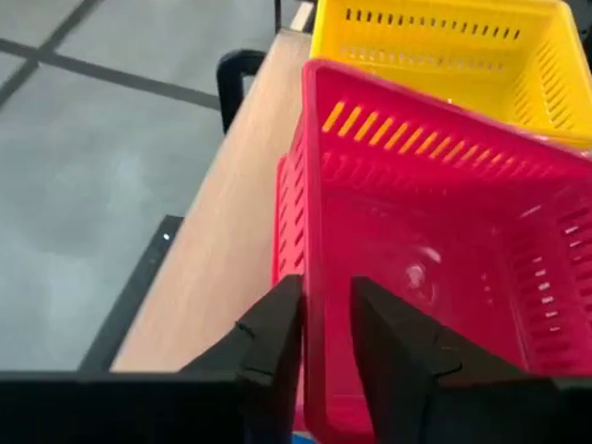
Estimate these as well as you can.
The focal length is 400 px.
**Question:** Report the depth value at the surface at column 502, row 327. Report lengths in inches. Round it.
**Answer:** 8 in.

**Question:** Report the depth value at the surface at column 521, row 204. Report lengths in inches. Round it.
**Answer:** 9 in.

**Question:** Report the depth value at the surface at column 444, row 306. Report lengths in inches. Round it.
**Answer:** 8 in.

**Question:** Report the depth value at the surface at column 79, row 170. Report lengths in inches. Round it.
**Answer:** 56 in.

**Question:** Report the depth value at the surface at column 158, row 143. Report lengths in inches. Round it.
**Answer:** 59 in.

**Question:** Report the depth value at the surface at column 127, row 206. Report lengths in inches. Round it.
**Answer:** 54 in.

